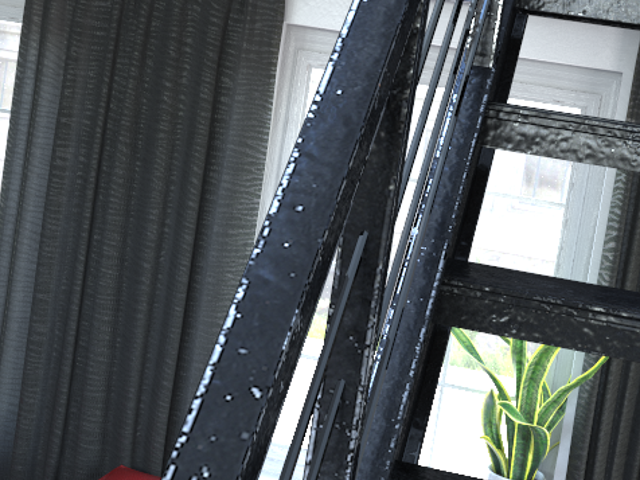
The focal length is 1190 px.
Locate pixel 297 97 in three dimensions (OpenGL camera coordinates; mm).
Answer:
(-78, 500, -4160)

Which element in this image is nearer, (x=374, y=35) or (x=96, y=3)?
(x=374, y=35)

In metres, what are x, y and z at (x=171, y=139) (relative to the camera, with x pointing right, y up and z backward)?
(-0.50, 0.34, -4.05)

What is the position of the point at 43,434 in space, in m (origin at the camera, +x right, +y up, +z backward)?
(-0.98, -0.69, -4.31)

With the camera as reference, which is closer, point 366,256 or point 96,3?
point 366,256

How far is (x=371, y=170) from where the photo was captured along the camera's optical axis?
80cm

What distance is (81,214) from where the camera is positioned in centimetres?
418

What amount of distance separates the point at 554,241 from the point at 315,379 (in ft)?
11.1

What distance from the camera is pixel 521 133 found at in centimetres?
134

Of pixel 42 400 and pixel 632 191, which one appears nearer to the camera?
pixel 632 191

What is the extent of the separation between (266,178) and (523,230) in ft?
3.02

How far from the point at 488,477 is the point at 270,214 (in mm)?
3525

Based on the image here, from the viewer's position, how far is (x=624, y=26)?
157 cm

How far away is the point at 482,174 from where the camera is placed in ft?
4.79

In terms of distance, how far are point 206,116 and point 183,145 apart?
0.14 m

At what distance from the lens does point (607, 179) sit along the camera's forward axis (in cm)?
383

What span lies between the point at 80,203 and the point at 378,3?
358 cm

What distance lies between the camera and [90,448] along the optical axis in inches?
166

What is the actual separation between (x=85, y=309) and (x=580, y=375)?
1714 millimetres

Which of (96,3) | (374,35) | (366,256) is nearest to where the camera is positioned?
(374,35)

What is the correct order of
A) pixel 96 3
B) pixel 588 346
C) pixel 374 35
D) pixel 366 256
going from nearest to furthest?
pixel 374 35 → pixel 366 256 → pixel 588 346 → pixel 96 3

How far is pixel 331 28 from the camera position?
3996 mm

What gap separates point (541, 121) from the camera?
133 cm
